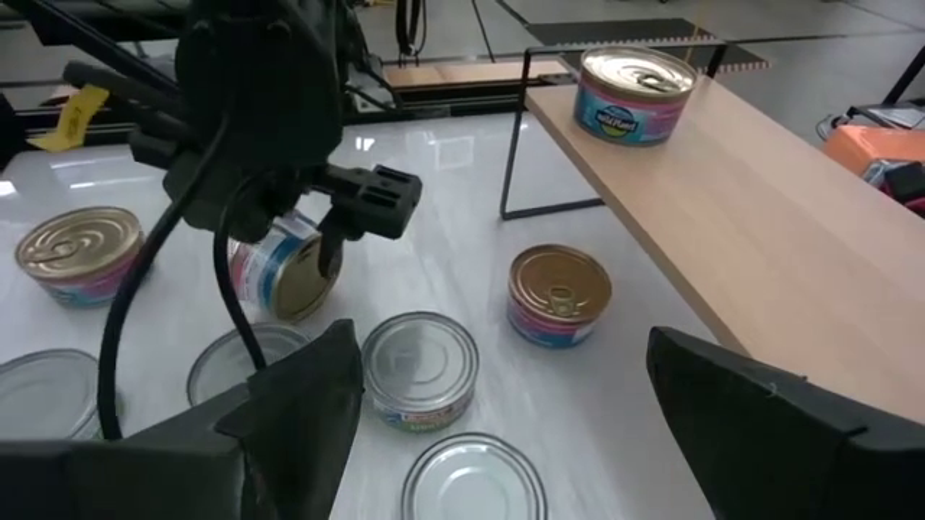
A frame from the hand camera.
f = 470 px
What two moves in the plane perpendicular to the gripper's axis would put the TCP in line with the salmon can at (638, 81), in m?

It's 0.109 m right and 0.060 m up.

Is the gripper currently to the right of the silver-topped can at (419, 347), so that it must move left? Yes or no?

Yes

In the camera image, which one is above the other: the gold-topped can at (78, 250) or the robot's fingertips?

The gold-topped can at (78, 250) appears above the robot's fingertips in the camera image.

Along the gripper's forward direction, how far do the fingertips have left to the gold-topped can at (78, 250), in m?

Estimated 0.266 m.

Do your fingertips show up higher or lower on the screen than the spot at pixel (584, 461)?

In the image, the fingertips appear higher than the spot at pixel (584, 461).

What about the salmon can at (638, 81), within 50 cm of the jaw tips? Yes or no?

Yes

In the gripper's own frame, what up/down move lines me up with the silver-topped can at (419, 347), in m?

Move 0.126 m down.

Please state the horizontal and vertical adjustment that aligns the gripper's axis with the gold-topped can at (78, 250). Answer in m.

Move 0.334 m left and 0.069 m down.

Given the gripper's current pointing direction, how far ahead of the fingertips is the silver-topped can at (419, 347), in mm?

Roughly 210 mm ahead of the tips.

